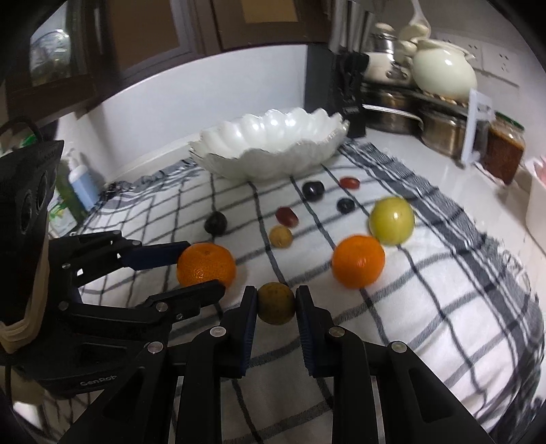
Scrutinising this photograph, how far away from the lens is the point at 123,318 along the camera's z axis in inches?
3.03

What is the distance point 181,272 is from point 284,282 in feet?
0.288

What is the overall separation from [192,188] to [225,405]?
334mm

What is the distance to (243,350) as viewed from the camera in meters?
0.074

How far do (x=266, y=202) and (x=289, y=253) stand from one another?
99 millimetres

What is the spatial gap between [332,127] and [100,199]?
561mm

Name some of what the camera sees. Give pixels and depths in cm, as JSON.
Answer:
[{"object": "small brownish-yellow fruit", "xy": [275, 303], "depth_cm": 11.4}, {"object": "small tan fruit", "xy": [281, 236], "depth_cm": 20.4}, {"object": "white scalloped bowl", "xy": [273, 143], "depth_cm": 42.3}, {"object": "green apple", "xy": [391, 220], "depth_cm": 17.2}]

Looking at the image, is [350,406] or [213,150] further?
[213,150]

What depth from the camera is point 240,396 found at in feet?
0.373

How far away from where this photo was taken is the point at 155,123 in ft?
1.305

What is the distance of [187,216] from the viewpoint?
0.288 metres

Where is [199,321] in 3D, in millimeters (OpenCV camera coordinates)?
(-66, 75, 163)

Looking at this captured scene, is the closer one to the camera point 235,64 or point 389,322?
point 389,322

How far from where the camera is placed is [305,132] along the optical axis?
410 mm

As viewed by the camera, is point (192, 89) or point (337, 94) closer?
point (337, 94)

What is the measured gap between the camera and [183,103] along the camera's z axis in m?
0.398

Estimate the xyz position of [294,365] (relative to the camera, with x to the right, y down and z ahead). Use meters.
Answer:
(0.013, 0.092, 0.128)

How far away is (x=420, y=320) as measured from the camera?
12.9cm
